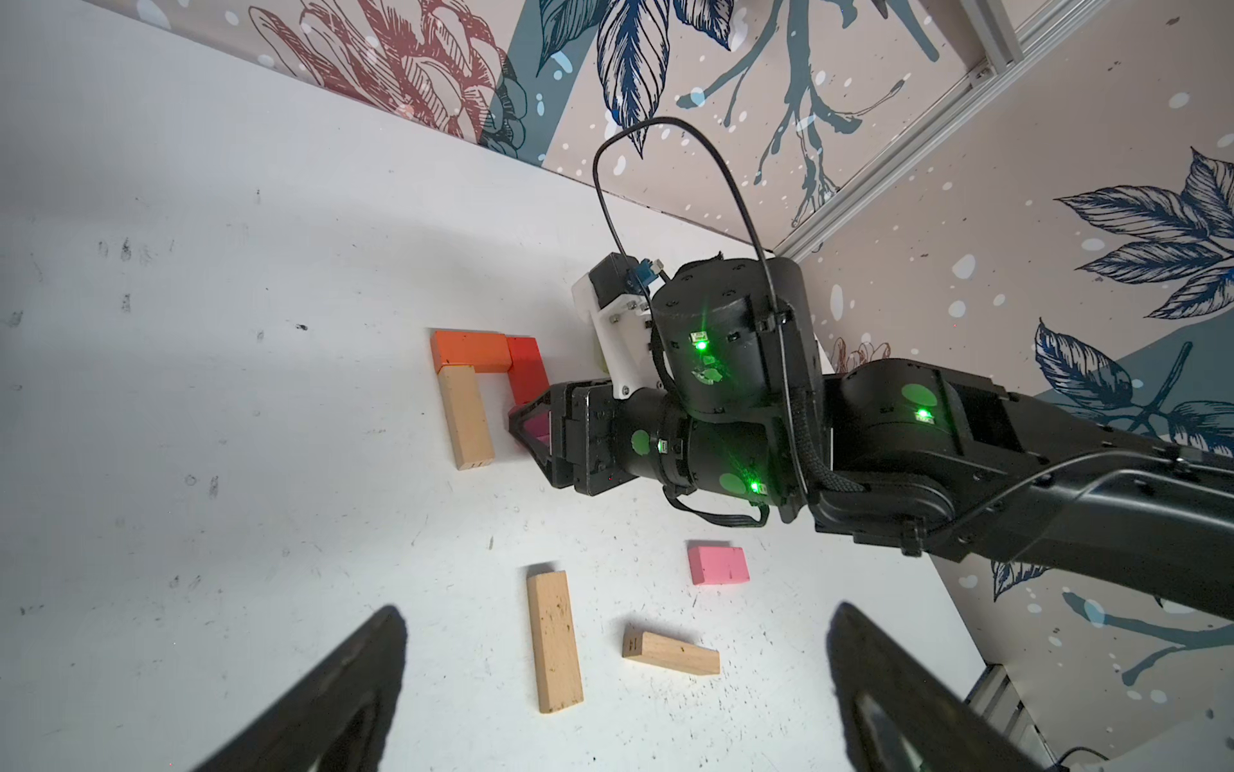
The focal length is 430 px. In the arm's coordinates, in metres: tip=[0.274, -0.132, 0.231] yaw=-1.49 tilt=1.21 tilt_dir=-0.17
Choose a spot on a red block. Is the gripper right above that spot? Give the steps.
Red block: at (529, 381)
Going straight down, the gripper lands at: (394, 695)
Error right in the image: about 0.043 m
Error up in the image: about 0.208 m
Image right, in the arm's axes = (cos(yaw), sin(yaw)) = (cos(-1.49), sin(-1.49)) = (0.081, -0.997)
Image up, in the arm's axes = (-sin(yaw), cos(yaw)) = (0.997, 0.081)
Move = error right * image right + error up * image up = 0.043 * (0.081, -0.997) + 0.208 * (0.997, 0.081) = (0.211, -0.026) m
New position = tip + move = (0.274, -0.132) + (0.211, -0.026) = (0.485, -0.158) m
Length of the move = sqrt(0.211^2 + (-0.026)^2) = 0.213 m
Lined up (within 0.02 m)? 0.213 >= 0.02, so no
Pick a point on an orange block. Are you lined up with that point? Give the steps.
Orange block: at (477, 349)
Going straight down, the gripper lands at: (394, 695)
Error right in the image: about -0.004 m
Error up in the image: about 0.219 m
Image right, in the arm's axes = (cos(yaw), sin(yaw)) = (cos(-1.49), sin(-1.49)) = (0.081, -0.997)
Image up, in the arm's axes = (-sin(yaw), cos(yaw)) = (0.997, 0.081)
Move = error right * image right + error up * image up = -0.004 * (0.081, -0.997) + 0.219 * (0.997, 0.081) = (0.218, 0.022) m
New position = tip + move = (0.274, -0.132) + (0.218, 0.022) = (0.492, -0.110) m
Length of the move = sqrt(0.218^2 + 0.022^2) = 0.219 m
Lined up (within 0.02 m)? 0.219 >= 0.02, so no
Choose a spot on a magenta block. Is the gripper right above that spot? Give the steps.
Magenta block: at (717, 564)
Going straight down, the gripper lands at: (394, 695)
Error right in the image: about 0.246 m
Error up in the image: about 0.100 m
Image right, in the arm's axes = (cos(yaw), sin(yaw)) = (cos(-1.49), sin(-1.49)) = (0.081, -0.997)
Image up, in the arm's axes = (-sin(yaw), cos(yaw)) = (0.997, 0.081)
Move = error right * image right + error up * image up = 0.246 * (0.081, -0.997) + 0.100 * (0.997, 0.081) = (0.120, -0.237) m
New position = tip + move = (0.274, -0.132) + (0.120, -0.237) = (0.394, -0.369) m
Length of the move = sqrt(0.120^2 + (-0.237)^2) = 0.266 m
Lined up (within 0.02 m)? 0.266 >= 0.02, so no
